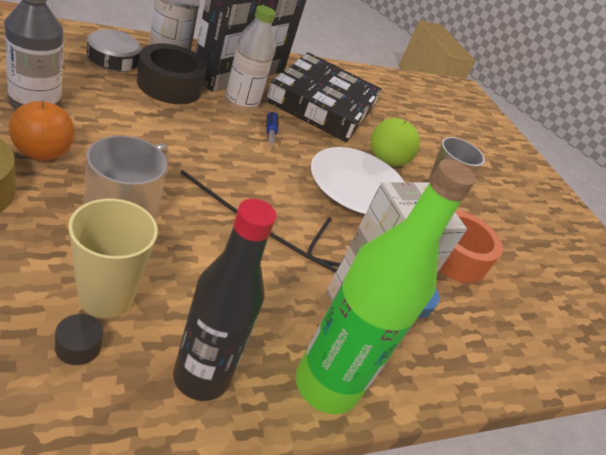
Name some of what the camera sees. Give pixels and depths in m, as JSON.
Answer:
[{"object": "box", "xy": [324, 96], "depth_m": 1.002}, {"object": "cup", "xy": [114, 237], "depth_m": 0.598}, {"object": "can", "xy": [113, 51], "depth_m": 0.912}]

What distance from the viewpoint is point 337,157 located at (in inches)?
36.37

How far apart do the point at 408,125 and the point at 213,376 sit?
583mm

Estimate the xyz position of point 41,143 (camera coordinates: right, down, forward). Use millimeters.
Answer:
(-320, -103, 693)

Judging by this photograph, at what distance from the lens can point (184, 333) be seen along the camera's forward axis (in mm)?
525

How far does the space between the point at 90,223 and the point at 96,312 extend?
94 mm

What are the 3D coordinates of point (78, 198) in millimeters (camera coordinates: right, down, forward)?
(-280, -37, 706)

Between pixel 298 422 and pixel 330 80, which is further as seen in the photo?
pixel 330 80

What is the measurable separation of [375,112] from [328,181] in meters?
0.290

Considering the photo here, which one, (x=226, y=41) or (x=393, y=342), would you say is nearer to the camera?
(x=393, y=342)

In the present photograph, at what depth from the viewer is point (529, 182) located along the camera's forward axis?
3.594 feet

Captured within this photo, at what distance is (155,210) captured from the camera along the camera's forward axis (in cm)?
70.2

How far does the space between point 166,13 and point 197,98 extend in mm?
153

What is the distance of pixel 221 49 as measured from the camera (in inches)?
36.56

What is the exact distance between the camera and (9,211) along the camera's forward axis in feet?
2.157

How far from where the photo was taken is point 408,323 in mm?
499

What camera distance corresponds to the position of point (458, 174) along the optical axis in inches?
16.70

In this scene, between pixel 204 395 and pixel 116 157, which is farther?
pixel 116 157
